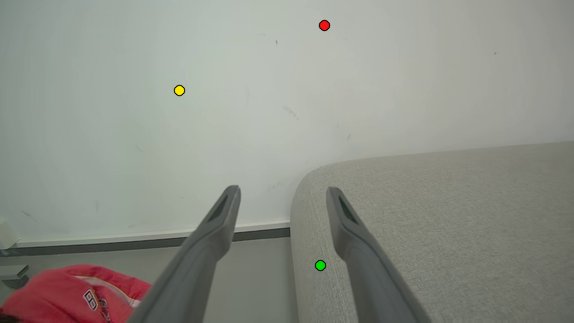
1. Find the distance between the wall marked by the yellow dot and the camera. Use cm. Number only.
53.8
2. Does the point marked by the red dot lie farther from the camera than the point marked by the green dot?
yep
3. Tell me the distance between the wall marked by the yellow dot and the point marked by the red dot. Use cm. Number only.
37.9
